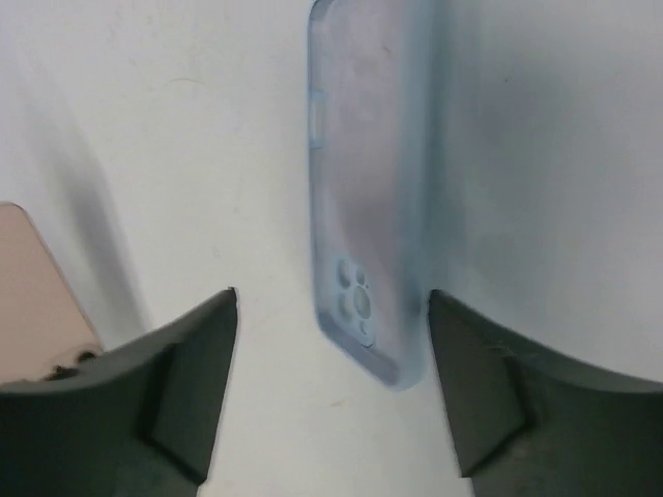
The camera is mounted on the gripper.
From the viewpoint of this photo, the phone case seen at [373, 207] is 18 cm away.
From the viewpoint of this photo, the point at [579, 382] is 6 cm away.
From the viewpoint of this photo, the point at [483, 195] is 15 cm away.
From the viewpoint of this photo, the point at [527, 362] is 8 cm away.
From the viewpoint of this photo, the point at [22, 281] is 28 cm away.
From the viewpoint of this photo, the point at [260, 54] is 20 cm away.
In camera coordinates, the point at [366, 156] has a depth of 17 cm.
